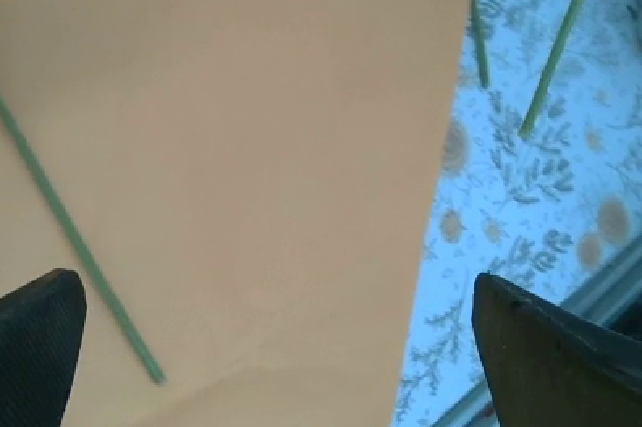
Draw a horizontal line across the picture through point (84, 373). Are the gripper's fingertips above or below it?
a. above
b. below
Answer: a
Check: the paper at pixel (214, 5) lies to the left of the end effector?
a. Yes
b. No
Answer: a
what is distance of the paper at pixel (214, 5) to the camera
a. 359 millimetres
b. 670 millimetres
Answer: a
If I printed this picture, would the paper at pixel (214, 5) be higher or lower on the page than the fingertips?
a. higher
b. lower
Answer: a
